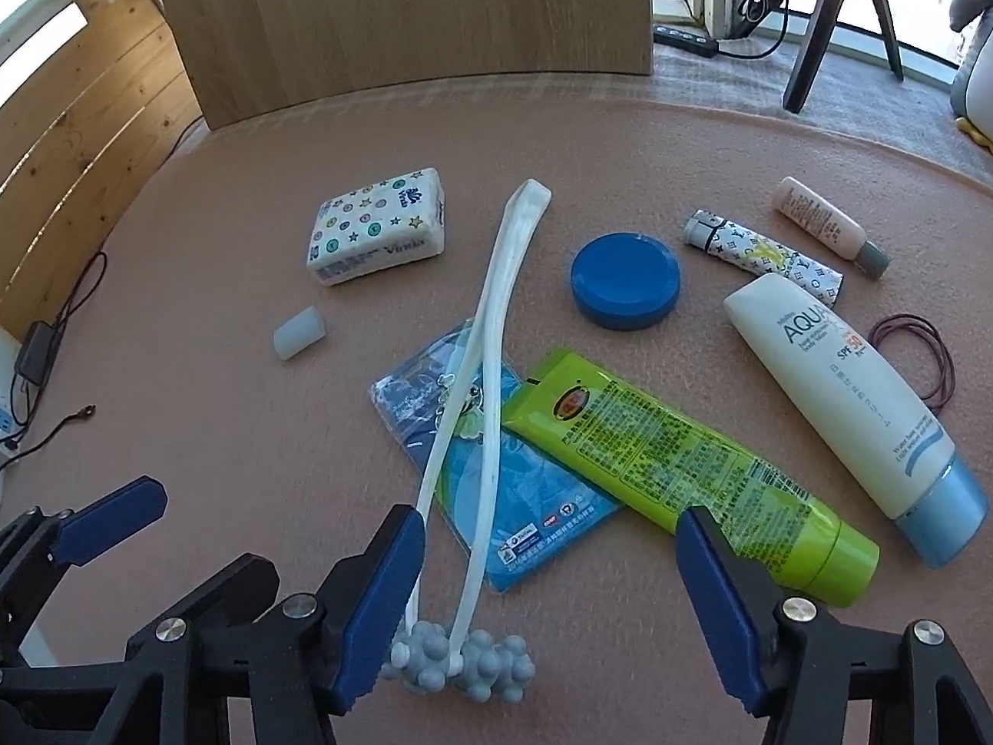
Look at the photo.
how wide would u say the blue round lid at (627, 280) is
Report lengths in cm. That'd be about 5.0 cm.
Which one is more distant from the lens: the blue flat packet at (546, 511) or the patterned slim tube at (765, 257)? The patterned slim tube, it's more distant.
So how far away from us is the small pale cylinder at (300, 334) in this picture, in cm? Depth: 22.7 cm.
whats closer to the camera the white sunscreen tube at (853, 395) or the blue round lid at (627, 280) The white sunscreen tube is the nearer one.
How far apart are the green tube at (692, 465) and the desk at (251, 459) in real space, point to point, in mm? Looks like 211 mm.
